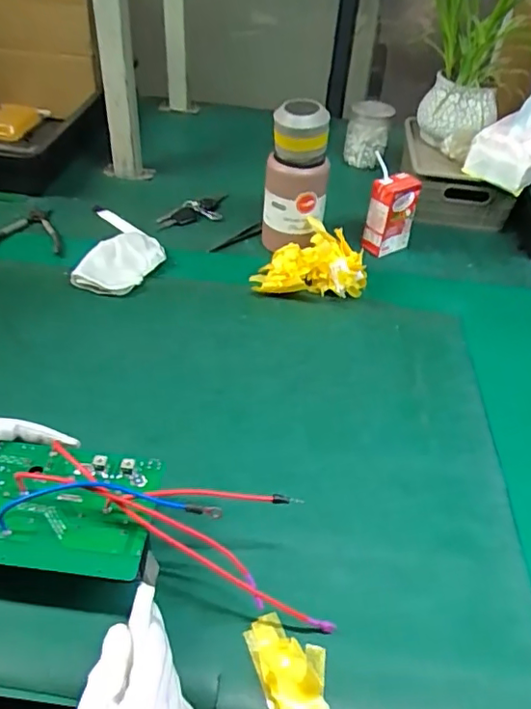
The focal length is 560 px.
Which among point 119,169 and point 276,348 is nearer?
point 276,348

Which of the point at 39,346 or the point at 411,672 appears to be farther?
the point at 39,346

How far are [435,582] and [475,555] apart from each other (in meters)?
0.049

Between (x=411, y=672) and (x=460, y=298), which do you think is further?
(x=460, y=298)

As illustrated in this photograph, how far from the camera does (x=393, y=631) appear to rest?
439 millimetres

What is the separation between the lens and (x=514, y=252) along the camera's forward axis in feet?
2.844

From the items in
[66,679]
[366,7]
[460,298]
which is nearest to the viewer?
[66,679]

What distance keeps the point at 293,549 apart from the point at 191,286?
15.48 inches

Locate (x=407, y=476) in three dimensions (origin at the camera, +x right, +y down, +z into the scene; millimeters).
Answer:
(140, 120, 551)

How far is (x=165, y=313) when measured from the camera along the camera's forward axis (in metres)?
0.709

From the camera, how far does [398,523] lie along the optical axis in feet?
1.672

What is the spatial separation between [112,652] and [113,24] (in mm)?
737

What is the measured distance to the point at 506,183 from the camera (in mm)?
814

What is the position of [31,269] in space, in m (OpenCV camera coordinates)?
(-0.307, -0.111, 0.732)

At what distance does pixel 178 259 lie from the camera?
0.783 metres

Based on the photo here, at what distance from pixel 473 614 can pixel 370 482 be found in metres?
0.143

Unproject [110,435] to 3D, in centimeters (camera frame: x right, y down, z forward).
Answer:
(-16.4, 8.6, 58.7)

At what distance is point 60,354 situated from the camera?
2.179ft

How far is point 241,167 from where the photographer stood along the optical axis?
100.0cm

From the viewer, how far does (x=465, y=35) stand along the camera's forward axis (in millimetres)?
910

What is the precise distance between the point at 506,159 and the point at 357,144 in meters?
0.273

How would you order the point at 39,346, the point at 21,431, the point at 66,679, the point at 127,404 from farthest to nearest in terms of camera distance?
the point at 39,346 > the point at 127,404 > the point at 21,431 > the point at 66,679

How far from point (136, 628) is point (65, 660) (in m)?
0.065
